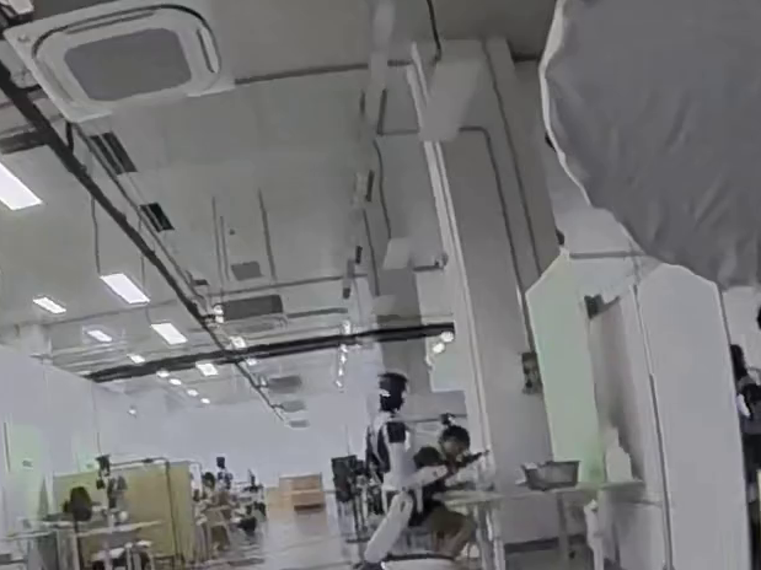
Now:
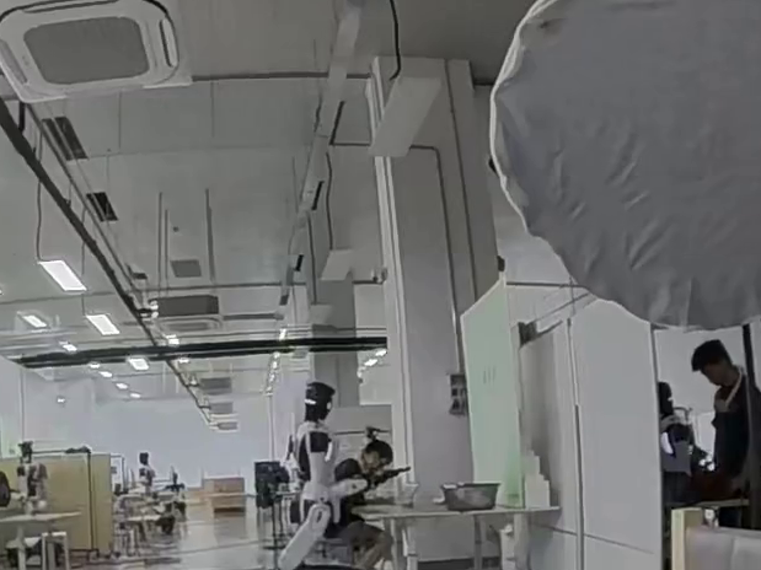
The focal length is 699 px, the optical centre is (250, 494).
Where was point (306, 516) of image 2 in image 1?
[389, 507]
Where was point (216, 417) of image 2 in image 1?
[289, 415]
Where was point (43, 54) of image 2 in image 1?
[85, 73]
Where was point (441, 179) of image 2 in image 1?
[493, 159]
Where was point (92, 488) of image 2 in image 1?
[172, 495]
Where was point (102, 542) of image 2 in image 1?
[186, 547]
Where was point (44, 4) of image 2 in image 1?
[80, 23]
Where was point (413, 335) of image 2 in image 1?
[479, 318]
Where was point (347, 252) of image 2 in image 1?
[405, 240]
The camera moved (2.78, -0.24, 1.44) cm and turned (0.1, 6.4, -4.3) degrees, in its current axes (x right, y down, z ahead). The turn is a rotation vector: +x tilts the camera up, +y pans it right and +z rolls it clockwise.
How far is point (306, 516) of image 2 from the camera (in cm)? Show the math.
Match in image 1: (389, 507)
Lens distortion: small
With the camera's turn undone = (389, 507) rotated by (-0.1, -6.4, 4.3) degrees = (308, 515)
Disparity in x = 308 − 306 = 2 px, too small to triangulate
Estimated depth ≈ 467.2 cm
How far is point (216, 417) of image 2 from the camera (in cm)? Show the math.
Match in image 1: (289, 415)
Lens distortion: small
With the camera's turn undone = (289, 415) rotated by (-0.1, -6.4, 4.3) degrees = (217, 416)
Disparity in x = 217 − 216 = 1 px, too small to triangulate
Estimated depth ≈ 746.4 cm
